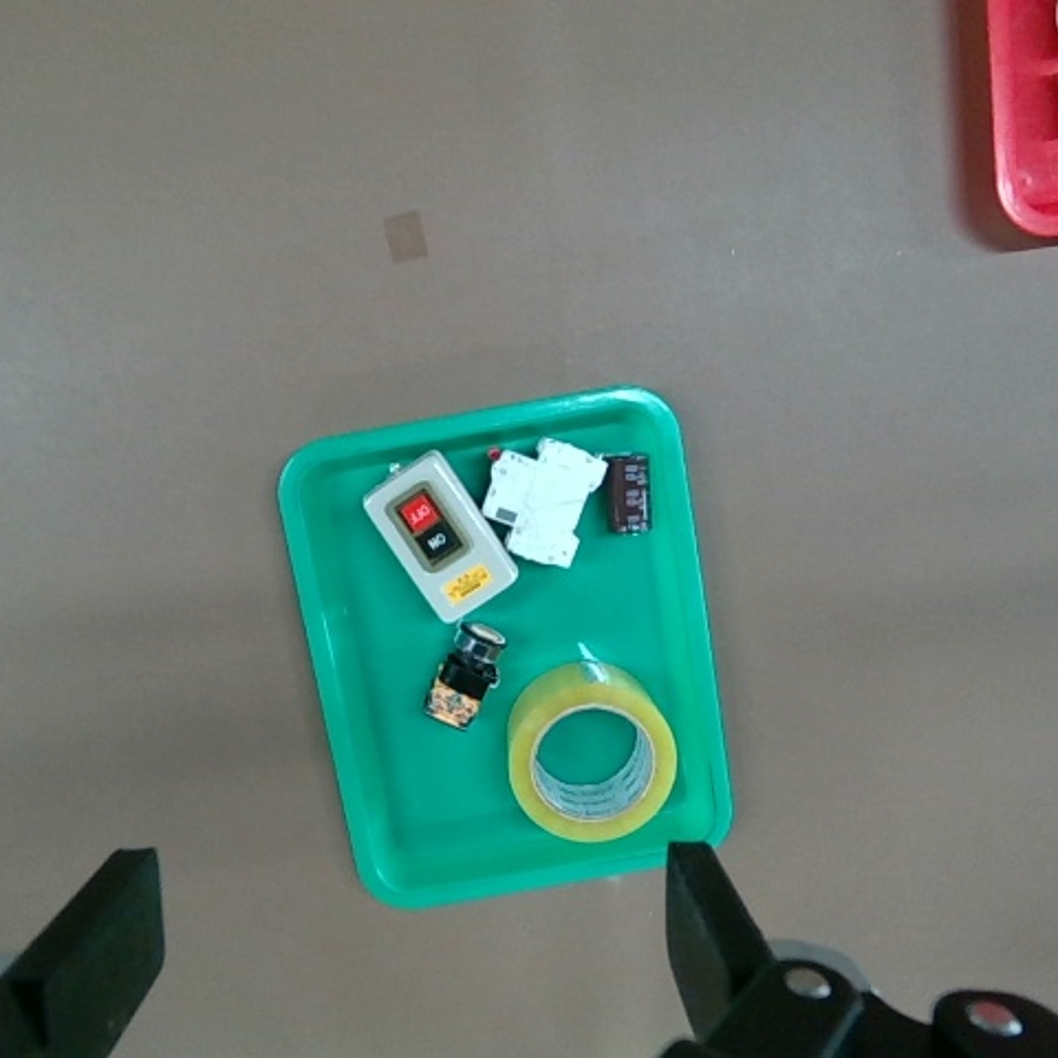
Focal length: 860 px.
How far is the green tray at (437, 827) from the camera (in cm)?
60.6
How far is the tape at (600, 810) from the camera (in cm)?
57.0
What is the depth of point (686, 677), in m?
0.600
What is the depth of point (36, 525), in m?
0.584
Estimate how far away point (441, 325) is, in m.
0.568
